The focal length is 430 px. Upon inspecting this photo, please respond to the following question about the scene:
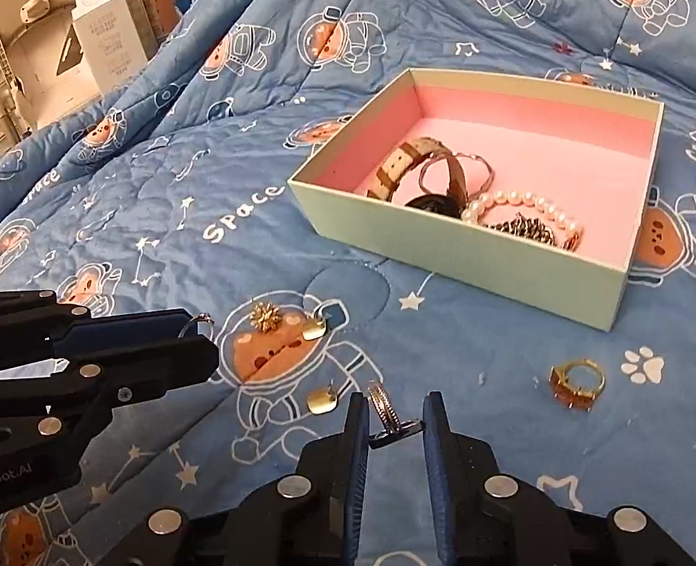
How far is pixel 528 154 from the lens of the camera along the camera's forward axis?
272 mm

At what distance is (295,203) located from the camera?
31.5 centimetres

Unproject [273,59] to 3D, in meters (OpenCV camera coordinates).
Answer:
(-0.096, -0.271, 0.464)

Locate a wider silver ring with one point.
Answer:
(385, 414)

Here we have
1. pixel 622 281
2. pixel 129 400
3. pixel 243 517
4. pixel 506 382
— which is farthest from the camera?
pixel 506 382

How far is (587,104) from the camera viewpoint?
9.21 inches

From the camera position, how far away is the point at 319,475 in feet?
0.284

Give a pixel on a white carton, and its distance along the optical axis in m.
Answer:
(107, 34), 0.618 m

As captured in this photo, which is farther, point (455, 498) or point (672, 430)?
point (672, 430)

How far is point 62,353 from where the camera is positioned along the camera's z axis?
13.2 cm

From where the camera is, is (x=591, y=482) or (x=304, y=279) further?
(x=304, y=279)

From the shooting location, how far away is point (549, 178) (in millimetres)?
251

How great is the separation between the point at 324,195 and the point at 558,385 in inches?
6.34

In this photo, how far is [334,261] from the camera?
262 millimetres

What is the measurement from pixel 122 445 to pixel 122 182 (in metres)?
0.356

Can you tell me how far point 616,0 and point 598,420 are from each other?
0.432 meters

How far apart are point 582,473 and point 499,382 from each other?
5.5 centimetres

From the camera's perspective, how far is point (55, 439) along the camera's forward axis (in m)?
0.083

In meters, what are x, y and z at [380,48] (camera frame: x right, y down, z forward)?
(0.031, -0.273, 0.442)
